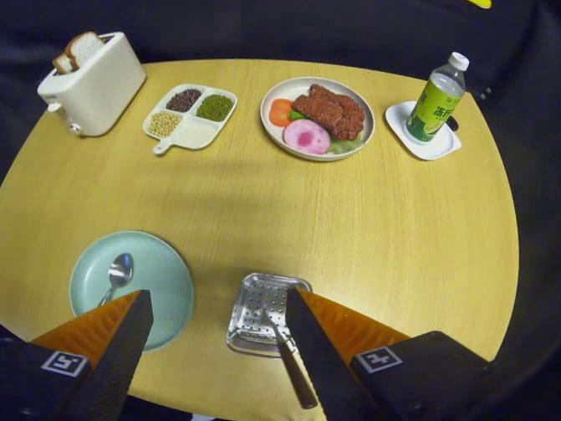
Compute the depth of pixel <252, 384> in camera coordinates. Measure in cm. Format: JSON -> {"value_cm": 28.9}
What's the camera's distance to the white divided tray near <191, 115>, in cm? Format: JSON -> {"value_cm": 45.5}
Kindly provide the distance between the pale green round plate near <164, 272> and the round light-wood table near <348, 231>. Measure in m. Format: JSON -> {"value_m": 0.262}
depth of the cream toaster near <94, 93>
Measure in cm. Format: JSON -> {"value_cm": 37.1}
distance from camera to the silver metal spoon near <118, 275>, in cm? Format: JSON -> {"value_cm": 33.3}
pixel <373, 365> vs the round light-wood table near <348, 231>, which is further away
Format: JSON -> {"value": "round light-wood table near <348, 231>"}
